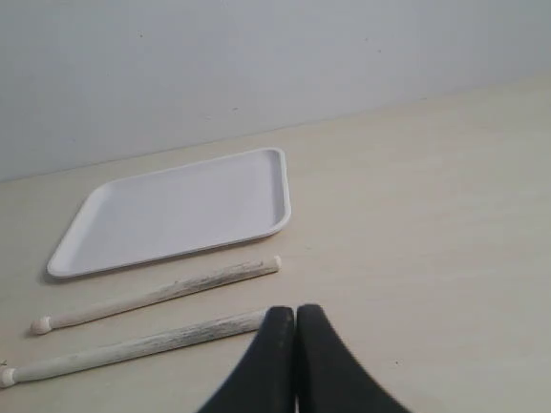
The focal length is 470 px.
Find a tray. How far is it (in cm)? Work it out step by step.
Position in the image: (176, 211)
Edge pixels: (64, 235), (287, 187)
Size in pixels = √((287 - 64)² + (235 - 187)²) = 228 px
True size ≈ 26.0 cm
Distance from the camera = focal length · true size / size in pixels = 470 · 26.0 / 228 = 53.6 cm
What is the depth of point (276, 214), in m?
0.49
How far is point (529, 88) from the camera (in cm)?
61.7
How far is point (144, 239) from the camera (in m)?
0.51
